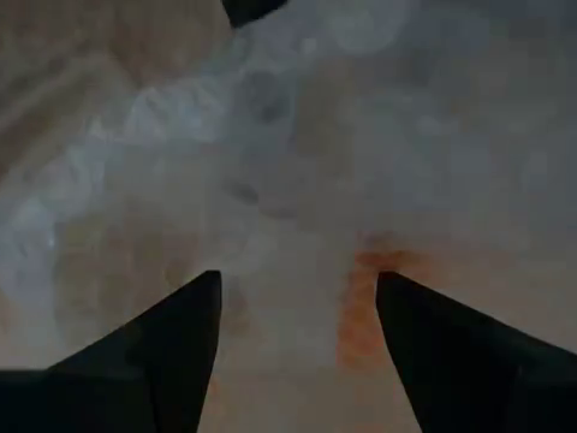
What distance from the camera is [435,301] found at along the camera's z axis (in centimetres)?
8.5

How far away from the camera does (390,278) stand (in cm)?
10.1

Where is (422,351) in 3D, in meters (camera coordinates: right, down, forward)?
(0.028, 0.028, 0.083)

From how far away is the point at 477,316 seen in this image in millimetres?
78

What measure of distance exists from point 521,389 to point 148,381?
5.4 centimetres

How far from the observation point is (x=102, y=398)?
4.3 cm

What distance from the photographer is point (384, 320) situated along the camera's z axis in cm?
10.3

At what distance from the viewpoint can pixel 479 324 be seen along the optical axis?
2.94 inches

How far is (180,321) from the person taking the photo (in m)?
0.073

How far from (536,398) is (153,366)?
0.179 ft

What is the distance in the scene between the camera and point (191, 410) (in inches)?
3.03

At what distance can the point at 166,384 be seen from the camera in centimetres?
6.3

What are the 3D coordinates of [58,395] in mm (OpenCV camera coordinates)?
(-22, 17, 35)

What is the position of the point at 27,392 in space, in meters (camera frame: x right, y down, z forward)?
(-0.023, 0.016, 0.032)
